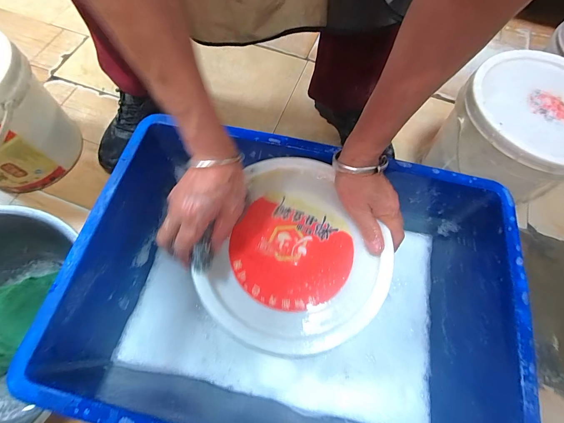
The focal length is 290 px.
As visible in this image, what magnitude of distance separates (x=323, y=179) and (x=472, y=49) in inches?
7.92

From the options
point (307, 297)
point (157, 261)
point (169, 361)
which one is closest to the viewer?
point (307, 297)

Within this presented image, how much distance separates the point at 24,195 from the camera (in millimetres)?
616

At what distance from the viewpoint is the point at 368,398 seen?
17.08 inches

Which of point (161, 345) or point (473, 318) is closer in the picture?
point (473, 318)

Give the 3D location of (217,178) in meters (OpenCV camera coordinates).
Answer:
(-0.069, -0.036, 0.311)

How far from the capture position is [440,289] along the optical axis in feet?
1.55

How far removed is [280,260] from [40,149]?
1.764ft

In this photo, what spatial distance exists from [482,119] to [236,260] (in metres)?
0.44

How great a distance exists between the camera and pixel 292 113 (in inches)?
28.86

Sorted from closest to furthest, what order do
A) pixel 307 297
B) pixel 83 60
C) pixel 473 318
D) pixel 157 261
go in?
1. pixel 307 297
2. pixel 473 318
3. pixel 157 261
4. pixel 83 60

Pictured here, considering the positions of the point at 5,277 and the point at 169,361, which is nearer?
the point at 169,361

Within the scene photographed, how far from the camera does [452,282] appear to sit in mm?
442

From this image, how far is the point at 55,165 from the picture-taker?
603 mm

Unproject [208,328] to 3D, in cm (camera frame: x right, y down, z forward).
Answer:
(-12.1, 19.3, 47.8)

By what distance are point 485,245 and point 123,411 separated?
473 mm

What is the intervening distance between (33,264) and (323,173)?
22.49 inches

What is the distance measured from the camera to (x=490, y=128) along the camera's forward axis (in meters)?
0.45

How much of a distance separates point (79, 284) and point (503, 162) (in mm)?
629

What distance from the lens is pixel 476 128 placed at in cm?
46.9

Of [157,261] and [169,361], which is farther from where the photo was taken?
[157,261]

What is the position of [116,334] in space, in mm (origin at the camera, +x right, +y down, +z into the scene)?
(-249, 186, 435)

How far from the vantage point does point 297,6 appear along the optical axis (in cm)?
45.1
